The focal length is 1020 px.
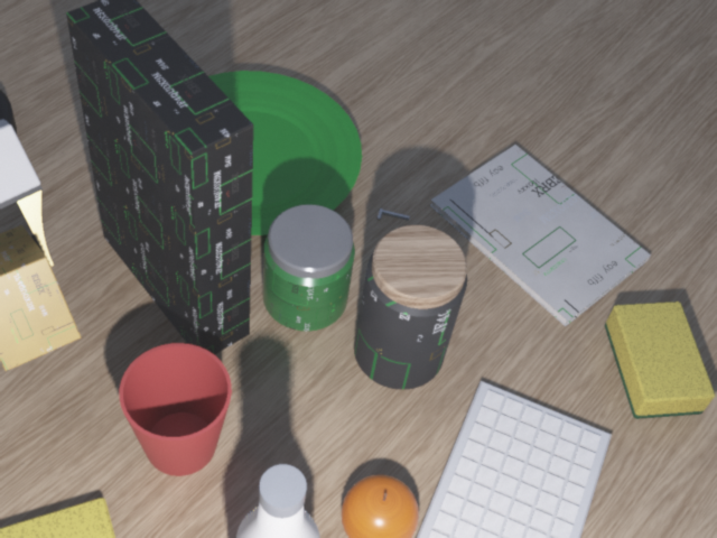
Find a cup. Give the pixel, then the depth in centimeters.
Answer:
(176,406), 92.5 centimeters

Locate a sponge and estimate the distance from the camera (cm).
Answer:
[658, 360], 97.8 cm

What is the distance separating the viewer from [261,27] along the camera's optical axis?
125.6cm

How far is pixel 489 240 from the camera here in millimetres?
1078

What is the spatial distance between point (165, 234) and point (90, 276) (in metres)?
0.177

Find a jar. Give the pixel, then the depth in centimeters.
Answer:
[409,306], 86.2 centimeters

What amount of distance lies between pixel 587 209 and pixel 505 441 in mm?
311

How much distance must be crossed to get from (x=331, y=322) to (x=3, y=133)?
14.25 inches

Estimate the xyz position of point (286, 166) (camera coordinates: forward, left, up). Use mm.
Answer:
(1120, 79, 112)

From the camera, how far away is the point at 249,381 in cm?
96.2

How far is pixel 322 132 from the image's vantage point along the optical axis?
1148 millimetres

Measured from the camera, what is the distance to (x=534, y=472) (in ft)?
3.006

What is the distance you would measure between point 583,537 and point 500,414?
0.429ft

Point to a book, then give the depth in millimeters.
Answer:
[540,233], 1090 millimeters

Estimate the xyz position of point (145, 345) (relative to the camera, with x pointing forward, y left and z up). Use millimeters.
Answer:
(975, 203, -73)

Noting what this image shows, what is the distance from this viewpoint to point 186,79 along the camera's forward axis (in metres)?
0.780

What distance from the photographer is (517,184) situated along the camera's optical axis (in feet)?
3.704

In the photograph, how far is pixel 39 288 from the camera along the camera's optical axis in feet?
2.534

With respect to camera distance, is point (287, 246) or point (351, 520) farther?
point (287, 246)

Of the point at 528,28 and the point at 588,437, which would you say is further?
the point at 528,28

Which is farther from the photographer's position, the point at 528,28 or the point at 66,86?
the point at 528,28
